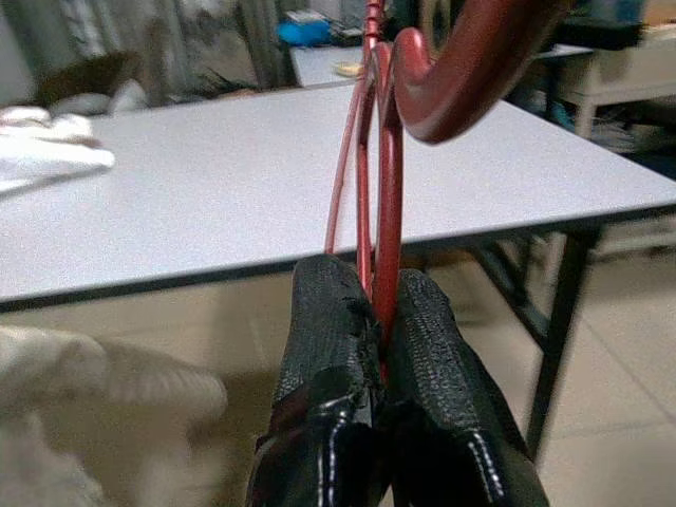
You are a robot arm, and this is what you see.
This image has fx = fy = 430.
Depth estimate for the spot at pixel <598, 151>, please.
50.9cm

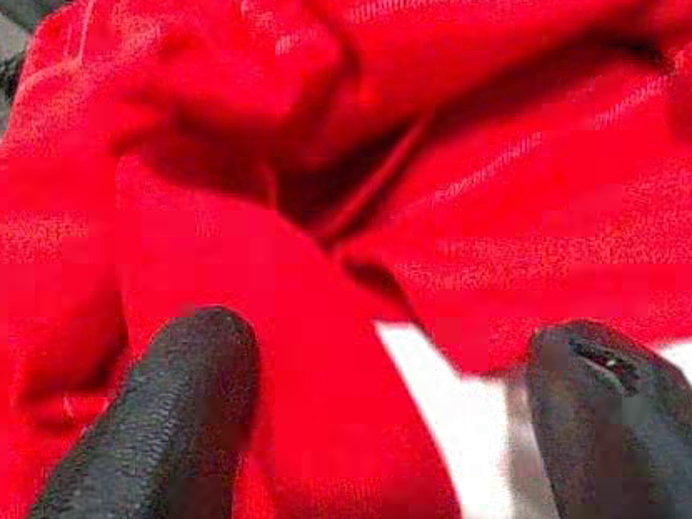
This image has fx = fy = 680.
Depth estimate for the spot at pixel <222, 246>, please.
12.2cm

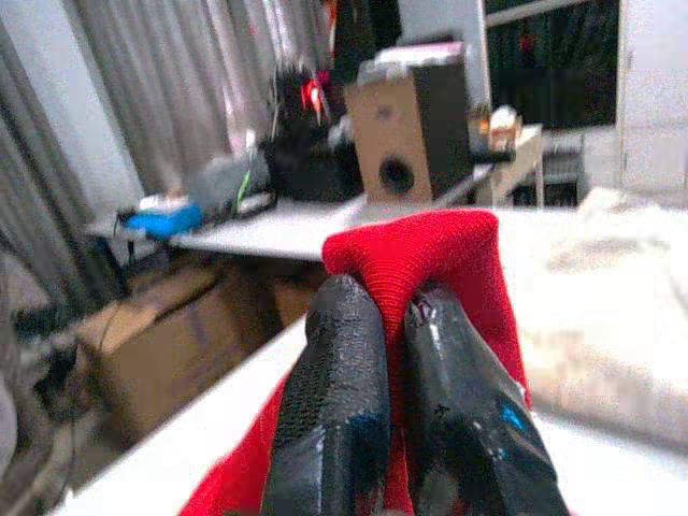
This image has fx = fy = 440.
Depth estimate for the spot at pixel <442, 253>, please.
8.8cm

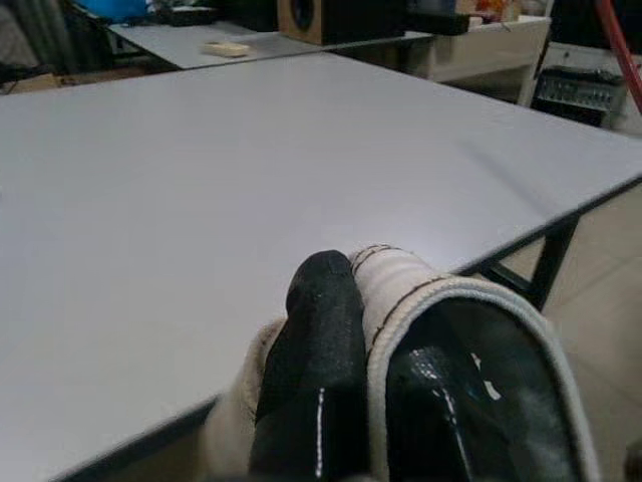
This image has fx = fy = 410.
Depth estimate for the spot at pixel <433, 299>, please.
6.2cm

